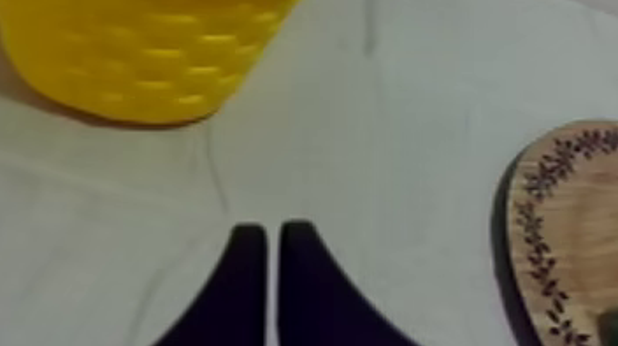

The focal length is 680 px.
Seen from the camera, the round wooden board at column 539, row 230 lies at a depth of 407 mm.
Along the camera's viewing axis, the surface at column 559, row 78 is 562 mm out.
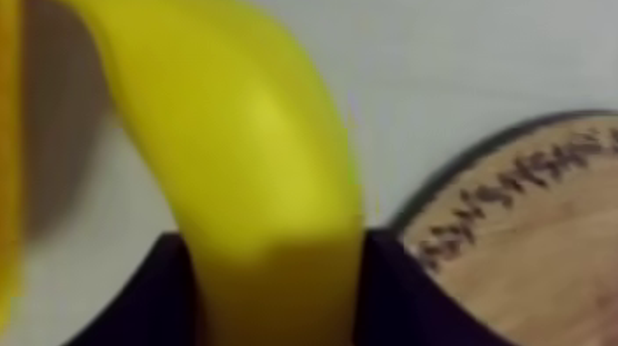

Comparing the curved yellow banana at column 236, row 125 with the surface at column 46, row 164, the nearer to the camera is the curved yellow banana at column 236, row 125.
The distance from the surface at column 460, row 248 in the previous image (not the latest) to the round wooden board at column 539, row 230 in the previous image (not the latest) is 57 mm.
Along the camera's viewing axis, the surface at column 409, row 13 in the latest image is 356 mm out.
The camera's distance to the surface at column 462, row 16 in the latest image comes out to 362 mm.
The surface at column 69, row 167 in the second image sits 333 mm from the camera.
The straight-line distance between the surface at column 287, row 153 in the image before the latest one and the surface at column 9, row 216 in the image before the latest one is 168 mm.
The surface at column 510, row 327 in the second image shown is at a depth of 388 mm.
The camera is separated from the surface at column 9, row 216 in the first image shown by 319 mm.
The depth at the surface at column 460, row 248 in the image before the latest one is 393 mm.
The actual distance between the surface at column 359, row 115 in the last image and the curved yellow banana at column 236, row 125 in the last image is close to 247 mm.
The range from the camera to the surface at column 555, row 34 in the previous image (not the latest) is 619 mm.
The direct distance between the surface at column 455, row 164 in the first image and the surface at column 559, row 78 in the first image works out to 184 mm.
